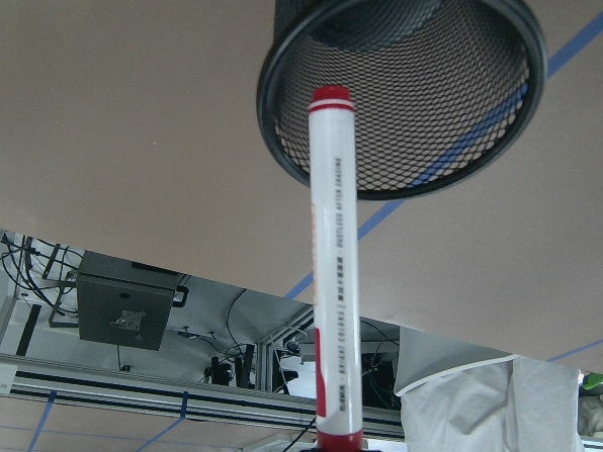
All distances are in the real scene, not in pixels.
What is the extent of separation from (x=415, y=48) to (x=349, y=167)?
9.7 cm

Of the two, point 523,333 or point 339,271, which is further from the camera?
point 523,333

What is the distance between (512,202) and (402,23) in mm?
211

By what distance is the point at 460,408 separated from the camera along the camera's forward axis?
3.834 ft

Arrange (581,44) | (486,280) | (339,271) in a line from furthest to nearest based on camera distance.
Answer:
(486,280)
(581,44)
(339,271)

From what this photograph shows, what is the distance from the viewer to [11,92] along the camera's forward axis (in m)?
0.281

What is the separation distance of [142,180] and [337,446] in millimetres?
264

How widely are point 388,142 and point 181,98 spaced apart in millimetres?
143

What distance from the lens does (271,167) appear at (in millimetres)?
338

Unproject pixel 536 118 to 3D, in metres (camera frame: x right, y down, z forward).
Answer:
(0.148, -0.067, 0.293)

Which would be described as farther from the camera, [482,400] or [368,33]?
[482,400]

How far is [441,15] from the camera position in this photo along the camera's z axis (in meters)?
0.199

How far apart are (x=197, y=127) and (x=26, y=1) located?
111 millimetres

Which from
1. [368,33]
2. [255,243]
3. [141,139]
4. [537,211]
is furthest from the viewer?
[255,243]

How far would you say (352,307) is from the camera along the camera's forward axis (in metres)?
0.140

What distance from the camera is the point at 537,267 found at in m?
0.451

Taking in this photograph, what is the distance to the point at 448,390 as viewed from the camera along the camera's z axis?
120.1 cm

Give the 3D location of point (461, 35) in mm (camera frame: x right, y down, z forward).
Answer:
(65, -77, 189)

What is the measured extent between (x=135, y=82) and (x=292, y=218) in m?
0.166

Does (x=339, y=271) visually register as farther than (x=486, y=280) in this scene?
No

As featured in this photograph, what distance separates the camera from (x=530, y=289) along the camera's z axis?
491 millimetres

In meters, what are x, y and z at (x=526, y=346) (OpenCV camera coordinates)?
(0.305, 0.163, 0.634)

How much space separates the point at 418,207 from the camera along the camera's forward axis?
37.1 centimetres
